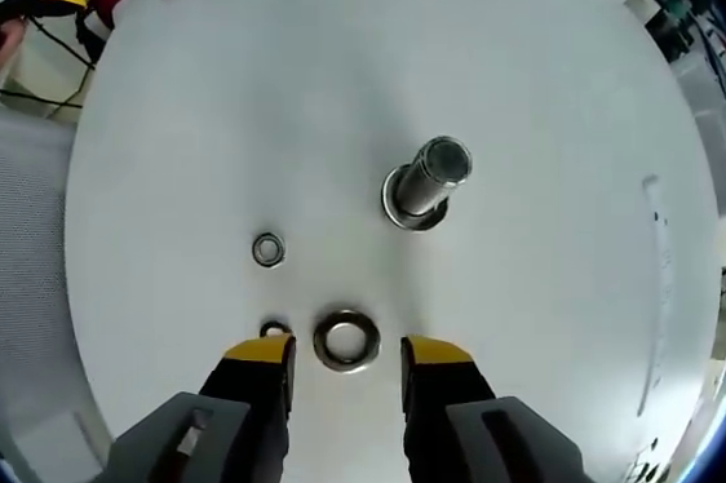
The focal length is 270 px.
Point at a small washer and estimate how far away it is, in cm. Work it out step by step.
Position in the image: (268, 251)
Endpoints: (268, 233), (268, 267)
Span in pixels = 267 - 233 = 34 px
Physical span ≈ 2.0 cm
Depth = focal length · physical span / span in pixels = 270 · 2.0 / 34 = 15.9 cm
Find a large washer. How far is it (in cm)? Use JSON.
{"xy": [344, 339], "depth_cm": 14.0}
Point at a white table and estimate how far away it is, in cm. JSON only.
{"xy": [194, 101], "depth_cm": 17.2}
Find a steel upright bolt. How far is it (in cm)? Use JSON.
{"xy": [426, 180], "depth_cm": 9.0}
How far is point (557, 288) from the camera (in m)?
0.134
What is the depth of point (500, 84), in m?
0.159
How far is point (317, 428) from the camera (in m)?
0.131
